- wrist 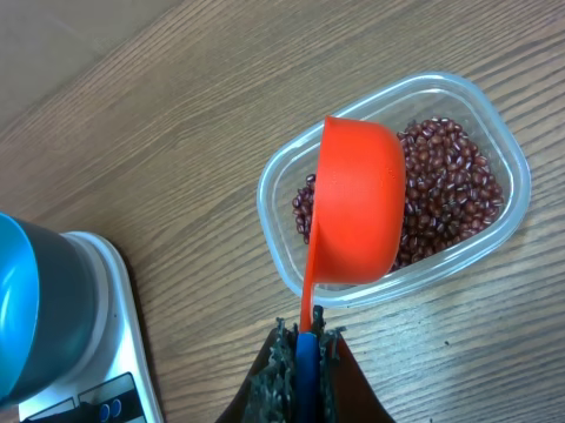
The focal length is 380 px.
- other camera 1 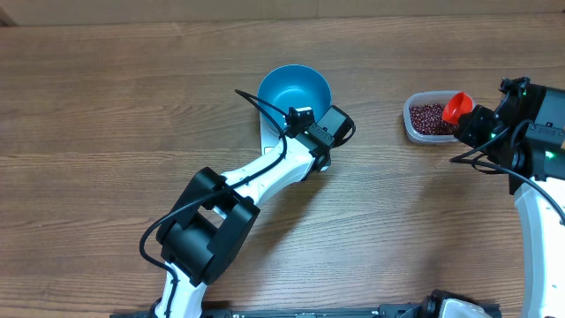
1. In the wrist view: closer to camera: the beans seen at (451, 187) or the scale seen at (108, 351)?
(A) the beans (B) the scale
A
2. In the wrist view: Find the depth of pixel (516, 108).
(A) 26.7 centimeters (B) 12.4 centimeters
A
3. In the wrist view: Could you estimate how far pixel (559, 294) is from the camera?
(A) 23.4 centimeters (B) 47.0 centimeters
A
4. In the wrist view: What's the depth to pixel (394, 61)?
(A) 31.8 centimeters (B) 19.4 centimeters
A
